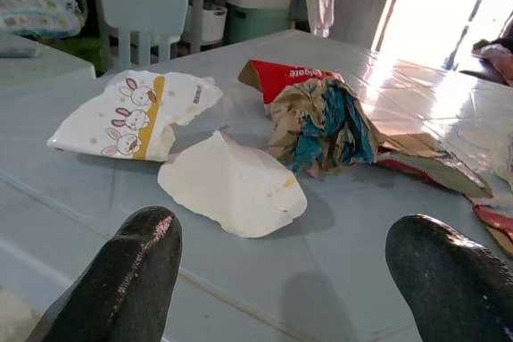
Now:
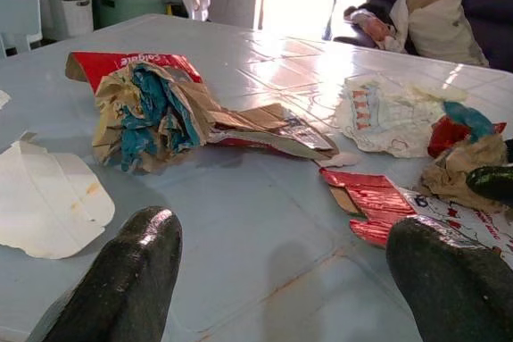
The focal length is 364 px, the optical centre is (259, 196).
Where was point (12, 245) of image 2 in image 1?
[212, 217]
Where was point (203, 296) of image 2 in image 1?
[372, 301]
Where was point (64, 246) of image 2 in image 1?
[255, 228]
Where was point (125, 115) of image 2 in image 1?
[305, 123]
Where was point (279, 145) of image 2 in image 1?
[437, 174]
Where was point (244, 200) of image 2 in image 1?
hidden
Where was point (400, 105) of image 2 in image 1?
out of view
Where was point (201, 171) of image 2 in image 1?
[357, 185]
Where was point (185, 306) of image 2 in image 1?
[357, 306]
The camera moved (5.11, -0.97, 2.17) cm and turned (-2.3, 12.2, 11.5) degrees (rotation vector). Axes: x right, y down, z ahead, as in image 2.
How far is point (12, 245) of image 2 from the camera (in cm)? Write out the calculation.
In image 1: (212, 217)
Lens distortion: small
Corrected for the turn = (212, 217) rotated by (2.3, -12.2, -11.5) degrees = (134, 221)
Disparity in x = 134 - 12 = 122 px
Pixels from centre = 134 - 259 = -125 px
Depth = (focal length * move right - pixels from centre * move ahead) / disparity = (364 * 5.11 - (-125) * 2.17) / 122 = (1860.04 - (-271.25)) / 122 = 2131.29 / 122 = 17.5 cm
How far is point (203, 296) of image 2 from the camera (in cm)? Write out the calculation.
In image 1: (372, 301)
Lens distortion: small
Corrected for the turn = (372, 301) rotated by (2.3, -12.2, -11.5) degrees = (307, 265)
Disparity in x = 307 - 203 = 104 px
Pixels from centre = 307 - 259 = 48 px
Depth = (focal length * move right - pixels from centre * move ahead) / disparity = (364 * 5.11 - 48 * 2.17) / 104 = (1860.04 - 104.16) / 104 = 1755.88 / 104 = 16.9 cm
